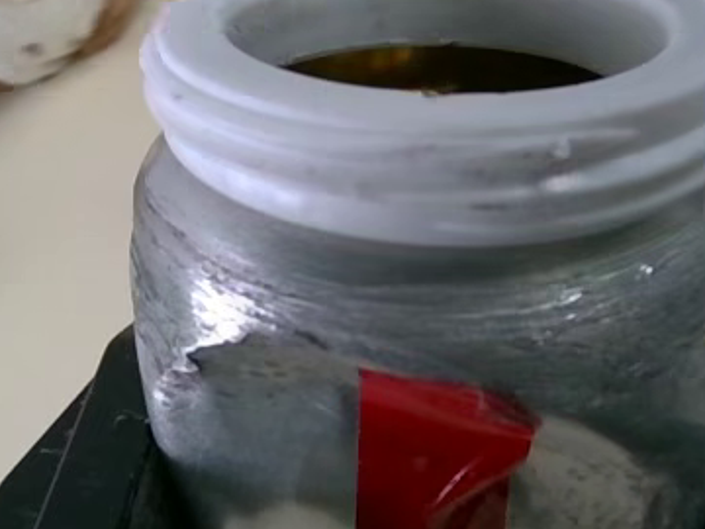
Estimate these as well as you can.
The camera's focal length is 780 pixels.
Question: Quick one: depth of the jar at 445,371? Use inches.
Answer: Maybe 2.1 inches.

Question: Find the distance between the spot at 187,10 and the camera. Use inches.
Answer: About 2.4 inches from the camera.

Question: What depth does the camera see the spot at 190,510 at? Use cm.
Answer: About 6.5 centimetres.

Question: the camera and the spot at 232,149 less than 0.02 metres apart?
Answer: Nope

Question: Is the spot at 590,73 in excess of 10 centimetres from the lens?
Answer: Nope

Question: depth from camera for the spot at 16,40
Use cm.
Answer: 32.9 centimetres or so.

